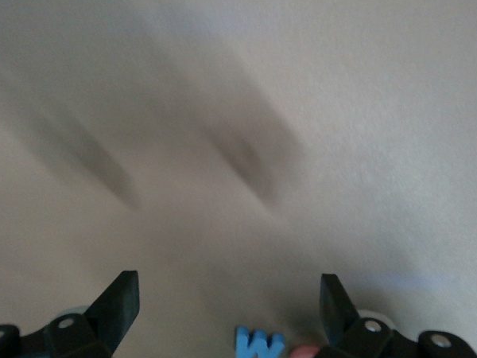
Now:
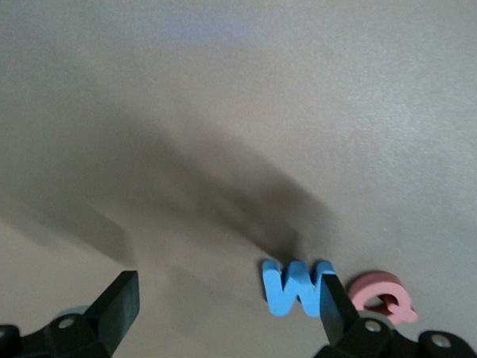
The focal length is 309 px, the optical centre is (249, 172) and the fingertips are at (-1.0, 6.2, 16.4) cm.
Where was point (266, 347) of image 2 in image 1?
out of view
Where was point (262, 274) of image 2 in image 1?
[236, 337]
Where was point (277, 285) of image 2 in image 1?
[245, 343]
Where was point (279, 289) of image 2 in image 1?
[245, 346]
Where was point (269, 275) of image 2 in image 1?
[240, 338]
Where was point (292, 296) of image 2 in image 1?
[252, 352]
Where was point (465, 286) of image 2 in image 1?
out of view
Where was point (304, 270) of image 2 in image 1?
[264, 336]
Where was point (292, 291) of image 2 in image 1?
[254, 349]
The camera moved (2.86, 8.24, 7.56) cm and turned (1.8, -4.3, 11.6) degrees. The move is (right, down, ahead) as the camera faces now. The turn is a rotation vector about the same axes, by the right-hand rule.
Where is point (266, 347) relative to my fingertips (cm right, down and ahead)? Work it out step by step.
Match in image 1: out of view, so can't triangulate
Depth by eye ≈ 18.9 cm
Right of the camera = (x - centre x) · depth / focal length = (266 - 249) · 18.9 / 309 = 1.0 cm
Down from the camera = (y - centre y) · depth / focal length = (347 - 172) · 18.9 / 309 = 10.7 cm
From the fingertips = (right, down, depth) - fingertips = (1.0, 10.7, 18.9) - (-1.0, 6.2, 16.4) = (2.0, 4.5, 2.5) cm
Would the fingertips close on that exact spot? no
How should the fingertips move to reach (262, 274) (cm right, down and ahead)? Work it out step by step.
Match in image 1: (236, 337)
Lens distortion: small
With the camera's turn undone = (236, 337) rotated by (-1.8, 4.3, -11.6) degrees = (294, 347)
Shift in y = 347 - 274 = 73 px
Pixels from centre = 347 - 172 = 175 px
Depth = (focal length · move down - pixels from centre · move ahead) / shift = (309 · 8.24 - 175 · 7.56) / 73 = (2546.16 - 1323) / 73 = 1223.16 / 73 = 16.8 cm
Right of the camera = (x - centre x) · depth / focal length = (262 - 249) · 16.8 / 309 = 0.7 cm
Down from the camera = (y - centre y) · depth / focal length = (274 - 172) · 16.8 / 309 = 5.5 cm
From the fingertips = (right, down, depth) - fingertips = (0.7, 5.5, 16.8) - (-1.0, 6.2, 16.4) = (1.7, -0.7, 0.4) cm
Would the fingertips close on that exact spot? yes
